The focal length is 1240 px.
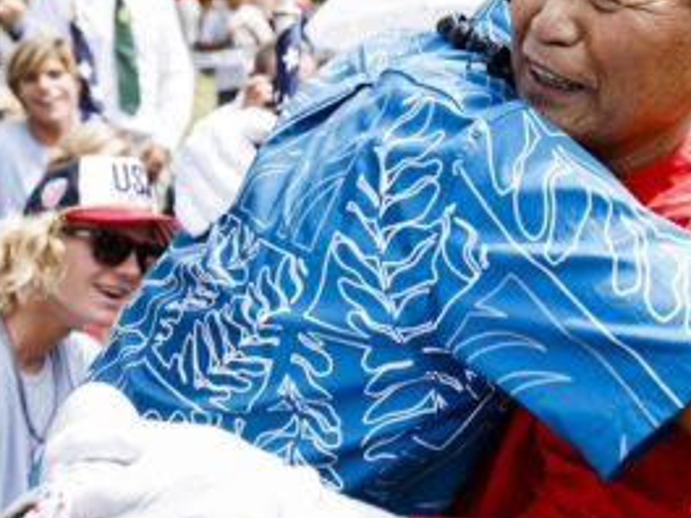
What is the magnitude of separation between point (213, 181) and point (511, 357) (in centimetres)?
146

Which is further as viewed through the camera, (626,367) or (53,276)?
(53,276)

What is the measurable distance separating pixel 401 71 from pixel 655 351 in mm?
399

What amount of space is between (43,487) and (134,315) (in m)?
0.29

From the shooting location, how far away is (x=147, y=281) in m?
1.44

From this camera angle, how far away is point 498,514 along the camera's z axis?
1.29 meters

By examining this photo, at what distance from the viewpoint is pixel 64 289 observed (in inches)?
94.8

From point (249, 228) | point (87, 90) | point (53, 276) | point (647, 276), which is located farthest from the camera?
point (87, 90)

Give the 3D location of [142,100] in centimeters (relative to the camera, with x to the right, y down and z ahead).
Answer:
(-89, -70, 560)

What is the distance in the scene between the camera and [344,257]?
1154 millimetres

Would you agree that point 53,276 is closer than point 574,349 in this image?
No

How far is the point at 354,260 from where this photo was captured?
1149 mm

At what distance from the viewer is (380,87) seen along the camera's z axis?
4.06ft

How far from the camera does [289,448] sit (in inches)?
48.1

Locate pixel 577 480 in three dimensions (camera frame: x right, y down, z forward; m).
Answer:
(0.22, 0.21, 1.18)

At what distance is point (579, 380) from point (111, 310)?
1509 mm

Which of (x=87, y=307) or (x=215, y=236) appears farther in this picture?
(x=87, y=307)

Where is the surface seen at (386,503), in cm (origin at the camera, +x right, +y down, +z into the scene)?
(4, 25, 127)

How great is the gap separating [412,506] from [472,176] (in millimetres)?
385

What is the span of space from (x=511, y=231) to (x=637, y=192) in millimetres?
246

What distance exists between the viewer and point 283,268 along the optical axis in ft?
3.90

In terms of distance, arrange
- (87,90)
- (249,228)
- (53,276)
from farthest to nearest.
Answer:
(87,90), (53,276), (249,228)

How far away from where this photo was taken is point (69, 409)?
1256 mm
